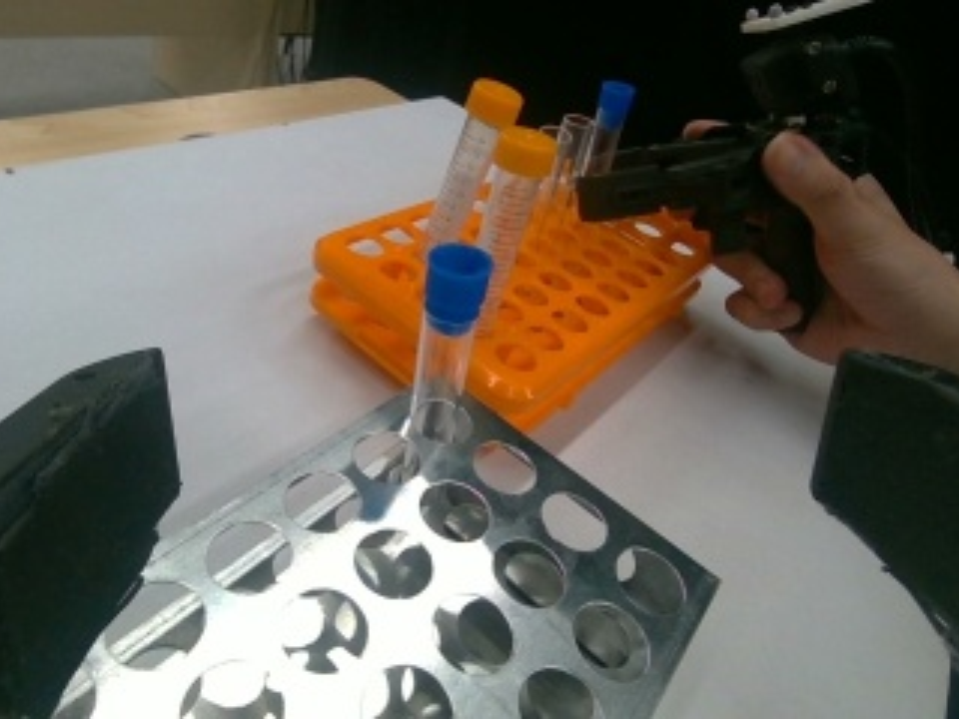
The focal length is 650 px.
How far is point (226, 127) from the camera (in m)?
0.51
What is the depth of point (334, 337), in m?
0.32
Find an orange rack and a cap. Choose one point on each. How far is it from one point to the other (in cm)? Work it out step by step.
Orange rack: pixel (603, 277), depth ≈ 33.3 cm
Cap: pixel (460, 274), depth ≈ 16.2 cm
Gap across the image ≈ 8.6 cm
Depth gap = 33.3 − 16.2 = 17.1 cm
Straight-line distance = √(gap across the image² + depth gap²) = √(8.6² + 17.1²) = 19.1 cm
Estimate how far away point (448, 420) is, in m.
0.19
